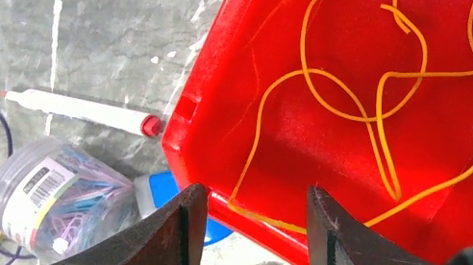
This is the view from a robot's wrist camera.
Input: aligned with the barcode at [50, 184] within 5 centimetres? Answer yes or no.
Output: No
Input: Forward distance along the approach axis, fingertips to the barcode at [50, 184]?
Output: 33 millimetres
